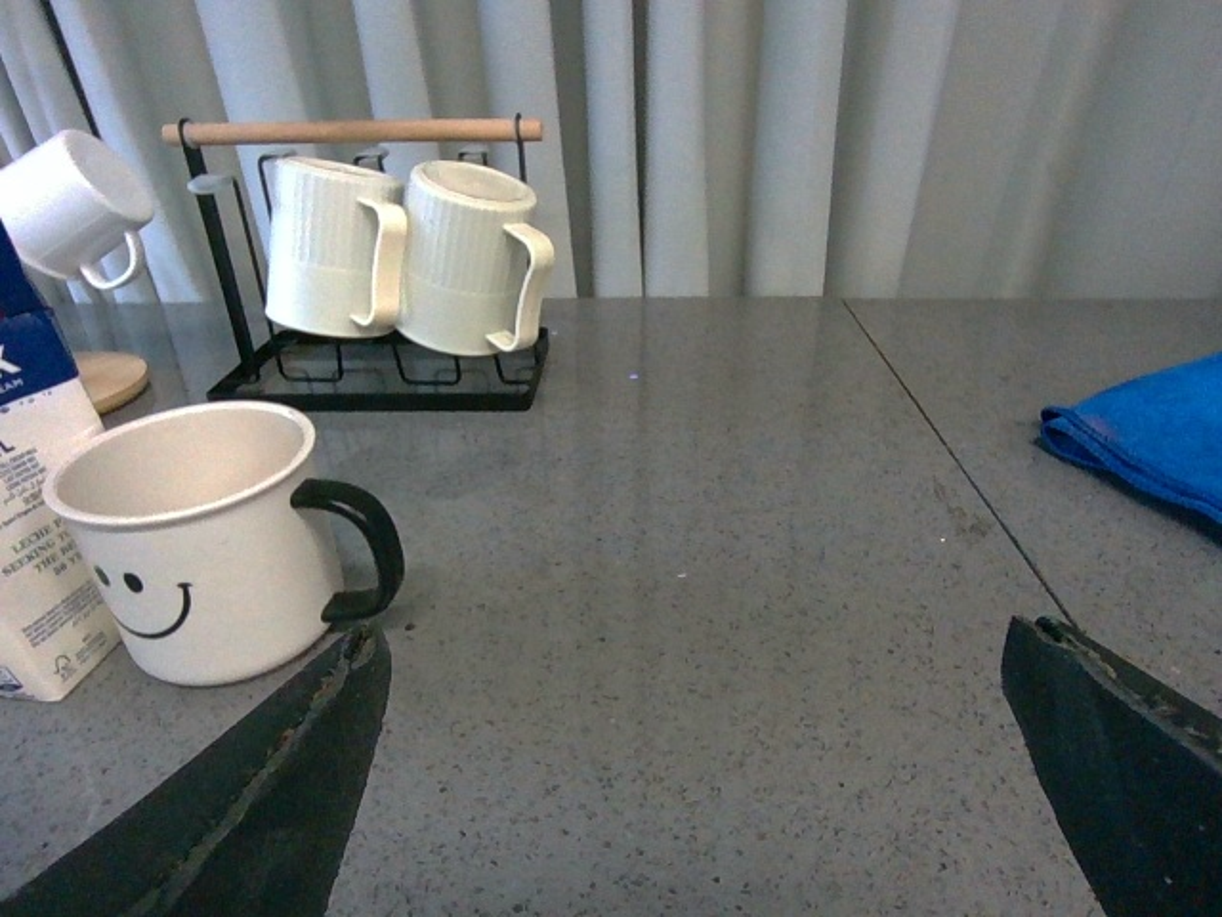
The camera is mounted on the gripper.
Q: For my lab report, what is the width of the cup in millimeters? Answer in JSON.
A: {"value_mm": 87}
